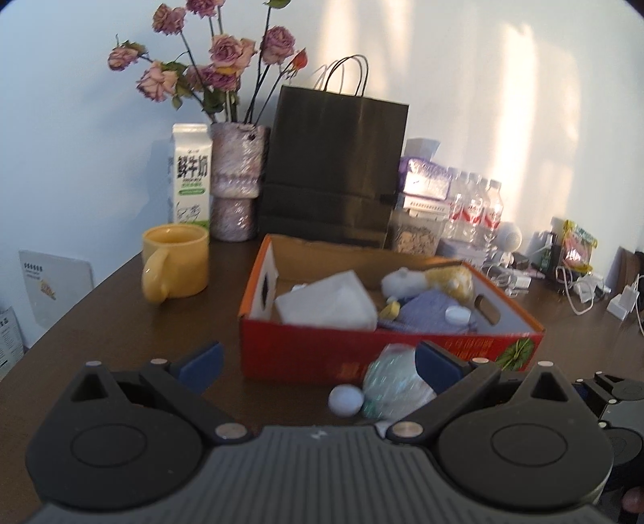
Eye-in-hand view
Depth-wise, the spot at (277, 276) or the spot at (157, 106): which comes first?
spot at (277, 276)

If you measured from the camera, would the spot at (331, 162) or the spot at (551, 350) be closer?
spot at (551, 350)

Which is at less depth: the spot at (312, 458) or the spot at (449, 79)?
spot at (312, 458)

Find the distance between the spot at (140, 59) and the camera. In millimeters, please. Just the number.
521

